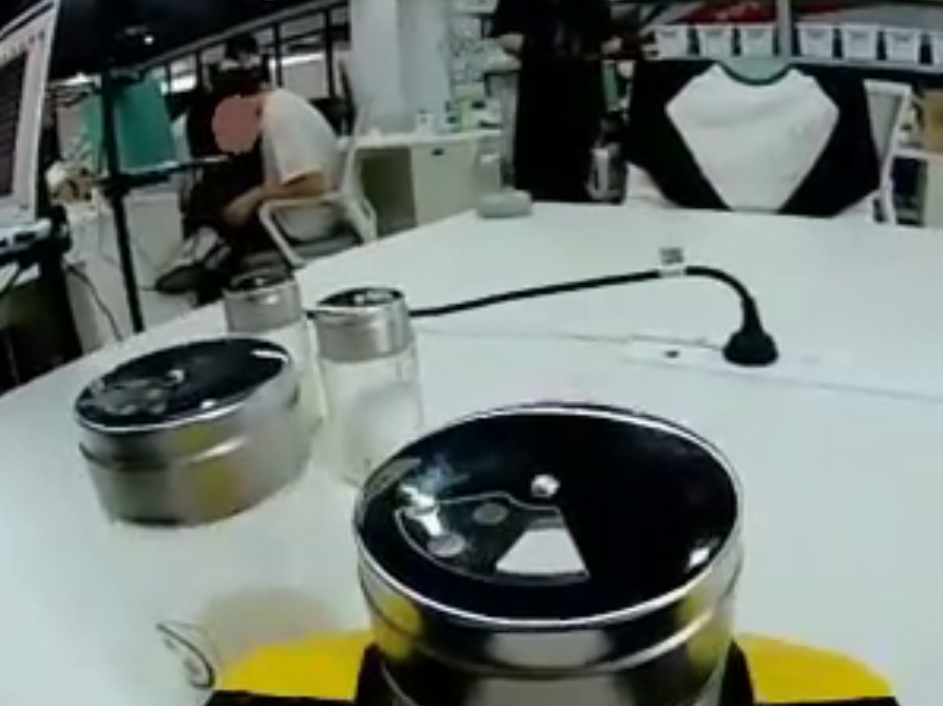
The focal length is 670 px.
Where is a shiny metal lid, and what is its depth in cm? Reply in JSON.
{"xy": [359, 324], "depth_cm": 28.3}
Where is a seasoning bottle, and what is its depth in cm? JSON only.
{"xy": [549, 625], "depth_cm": 6.9}
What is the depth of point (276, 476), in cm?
12.7
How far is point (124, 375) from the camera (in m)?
0.13
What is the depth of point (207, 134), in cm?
194.9
